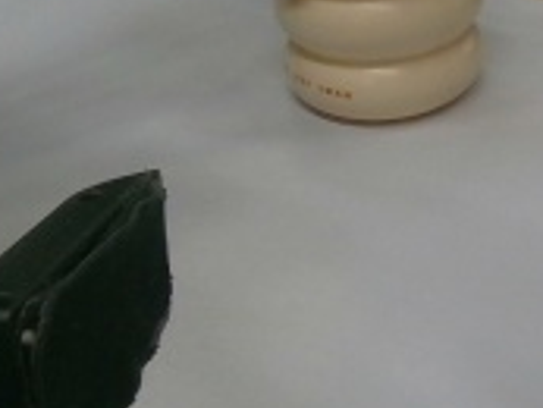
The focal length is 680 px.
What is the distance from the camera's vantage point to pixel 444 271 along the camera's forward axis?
242 mm

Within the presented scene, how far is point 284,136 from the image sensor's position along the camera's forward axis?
1.093 feet

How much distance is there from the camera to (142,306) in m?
0.088

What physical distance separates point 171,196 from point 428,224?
0.115 m

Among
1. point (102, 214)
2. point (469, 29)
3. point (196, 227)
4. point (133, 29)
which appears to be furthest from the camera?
point (133, 29)

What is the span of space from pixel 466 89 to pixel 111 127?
0.602ft

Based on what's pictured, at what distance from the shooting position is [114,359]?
82 mm

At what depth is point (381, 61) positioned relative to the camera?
0.302 metres

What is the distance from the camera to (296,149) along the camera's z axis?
0.321 meters

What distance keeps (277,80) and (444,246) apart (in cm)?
16.5

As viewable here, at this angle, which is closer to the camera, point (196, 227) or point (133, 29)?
point (196, 227)

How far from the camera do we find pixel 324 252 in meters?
0.262

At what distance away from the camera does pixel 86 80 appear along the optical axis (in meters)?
0.418

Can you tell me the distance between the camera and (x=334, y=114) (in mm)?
326

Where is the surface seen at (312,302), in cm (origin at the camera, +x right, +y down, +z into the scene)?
(1.5, 3.5, 24.2)

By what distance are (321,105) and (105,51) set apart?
18.4 centimetres

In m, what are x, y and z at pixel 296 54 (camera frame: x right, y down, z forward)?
(0.013, -0.072, 0.330)

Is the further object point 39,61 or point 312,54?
point 39,61

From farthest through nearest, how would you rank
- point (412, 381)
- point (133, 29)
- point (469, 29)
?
point (133, 29) → point (469, 29) → point (412, 381)

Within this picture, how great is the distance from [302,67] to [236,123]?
4.7cm

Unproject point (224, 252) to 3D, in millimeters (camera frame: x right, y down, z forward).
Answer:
(-17, 19, 272)

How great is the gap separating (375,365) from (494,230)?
7.6 cm

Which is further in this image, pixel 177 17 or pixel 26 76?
pixel 177 17
